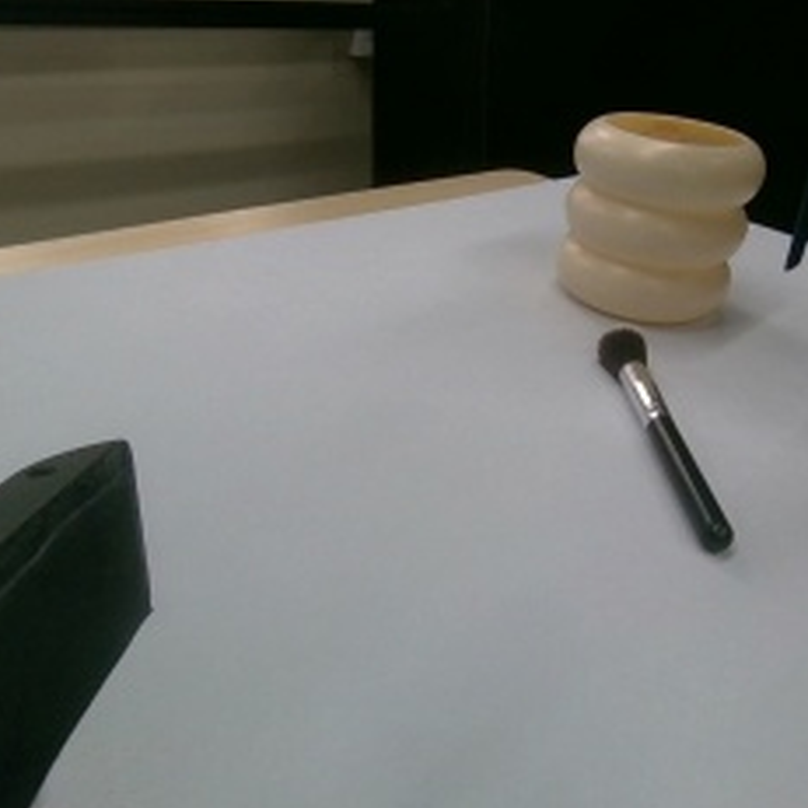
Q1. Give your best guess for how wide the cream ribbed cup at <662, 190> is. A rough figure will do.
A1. For the cream ribbed cup at <662, 190>, the width is 10 cm.

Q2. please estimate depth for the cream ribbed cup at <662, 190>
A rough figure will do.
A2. Looking through the camera, the cream ribbed cup at <662, 190> is about 39 cm away.

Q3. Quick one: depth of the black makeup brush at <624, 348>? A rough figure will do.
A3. From where the picture was taken, the black makeup brush at <624, 348> is about 37 cm away.

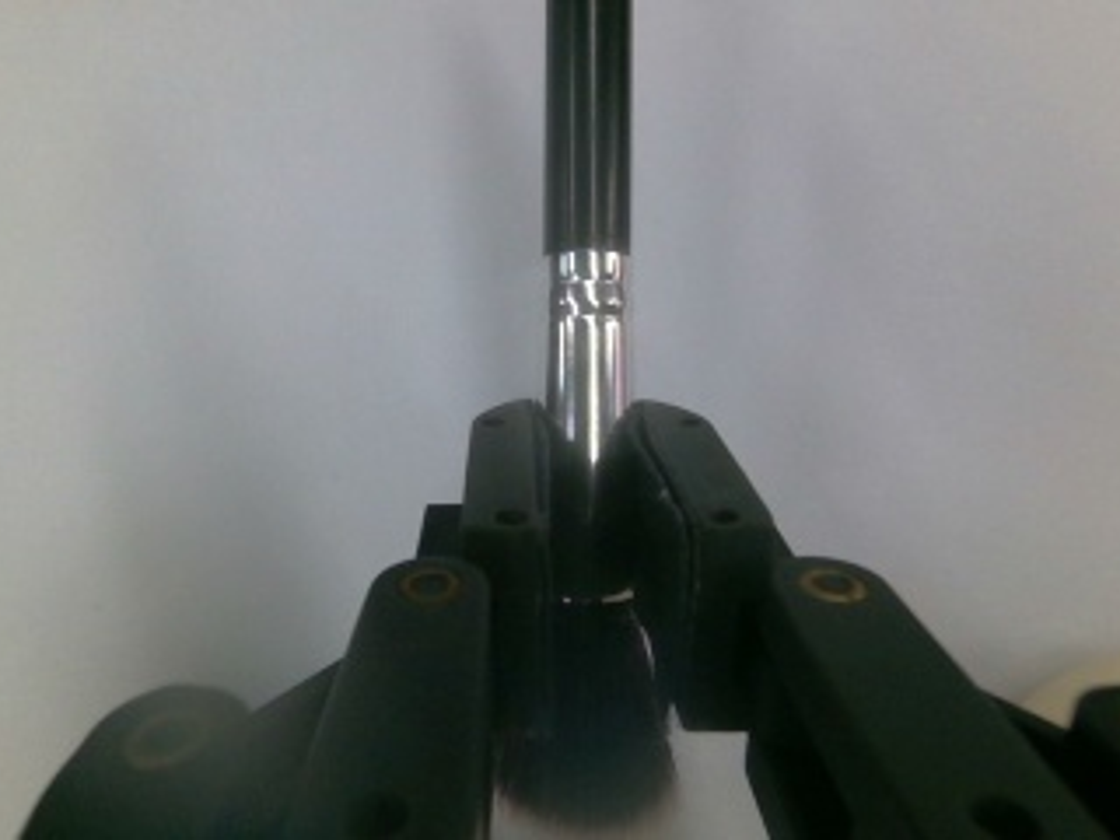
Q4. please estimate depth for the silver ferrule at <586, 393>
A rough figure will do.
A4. Looking through the camera, the silver ferrule at <586, 393> is about 9 cm away.

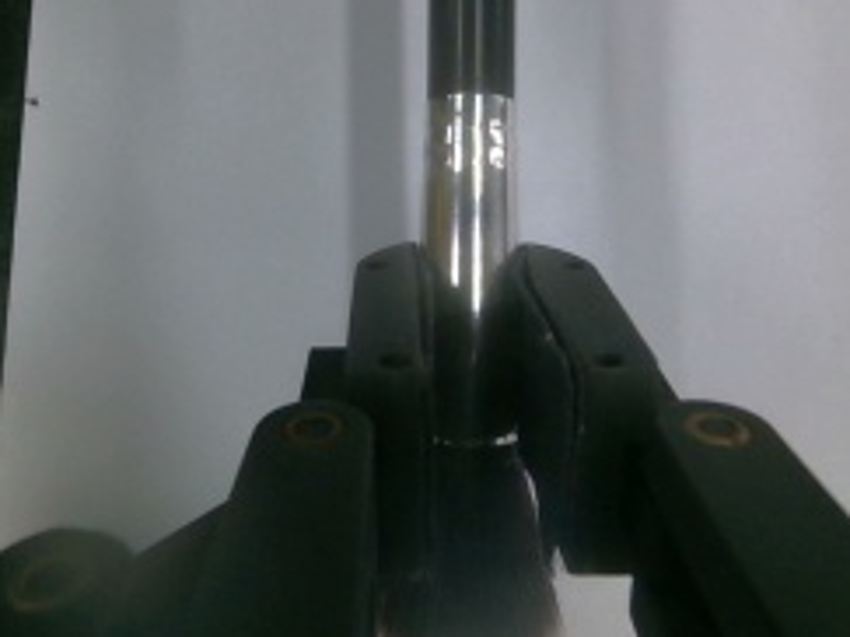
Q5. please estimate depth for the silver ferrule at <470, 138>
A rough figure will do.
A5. Looking through the camera, the silver ferrule at <470, 138> is about 9 cm away.

